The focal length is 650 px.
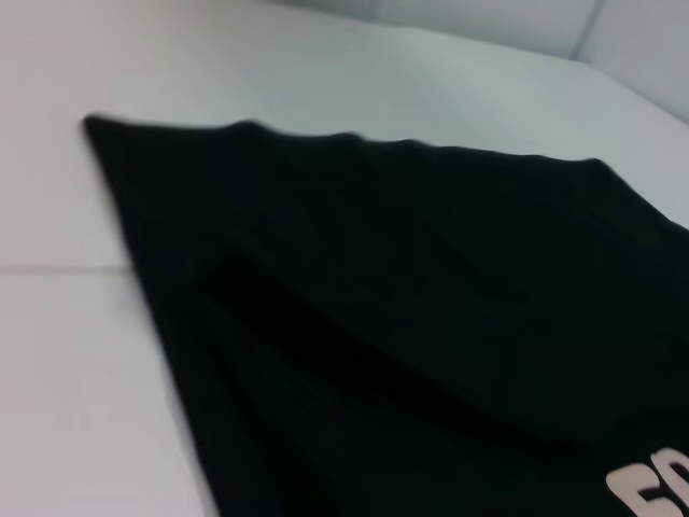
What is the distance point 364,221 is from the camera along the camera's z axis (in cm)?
45.5

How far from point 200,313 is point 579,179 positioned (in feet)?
1.505

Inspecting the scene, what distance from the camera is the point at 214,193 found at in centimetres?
42.3

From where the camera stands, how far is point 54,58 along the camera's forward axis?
0.522 m

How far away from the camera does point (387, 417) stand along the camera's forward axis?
30.5 cm

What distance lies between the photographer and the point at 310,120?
1.893 feet

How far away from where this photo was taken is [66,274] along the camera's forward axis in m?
0.323

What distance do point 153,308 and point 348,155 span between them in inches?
10.26

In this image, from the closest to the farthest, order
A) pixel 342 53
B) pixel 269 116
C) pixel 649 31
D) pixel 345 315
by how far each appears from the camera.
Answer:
pixel 345 315, pixel 269 116, pixel 342 53, pixel 649 31

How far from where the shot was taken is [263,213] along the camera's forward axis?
16.58 inches

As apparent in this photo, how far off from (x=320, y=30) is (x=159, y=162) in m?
0.458

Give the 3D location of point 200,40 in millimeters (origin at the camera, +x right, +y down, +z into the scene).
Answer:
(-136, -222, 660)

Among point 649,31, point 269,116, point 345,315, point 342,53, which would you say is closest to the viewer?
point 345,315

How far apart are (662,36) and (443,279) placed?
85.2 cm

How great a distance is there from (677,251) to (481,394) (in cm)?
33.2

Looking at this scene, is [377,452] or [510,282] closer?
[377,452]

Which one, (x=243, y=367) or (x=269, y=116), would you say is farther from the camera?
(x=269, y=116)

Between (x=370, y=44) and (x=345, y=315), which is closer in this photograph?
(x=345, y=315)

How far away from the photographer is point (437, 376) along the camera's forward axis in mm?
341

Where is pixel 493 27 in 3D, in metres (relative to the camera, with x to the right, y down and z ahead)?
(0.253, -0.381, 1.072)

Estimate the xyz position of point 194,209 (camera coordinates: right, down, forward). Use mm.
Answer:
(-87, -32, 400)

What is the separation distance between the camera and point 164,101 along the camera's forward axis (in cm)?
51.7

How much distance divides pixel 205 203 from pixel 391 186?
0.533ft
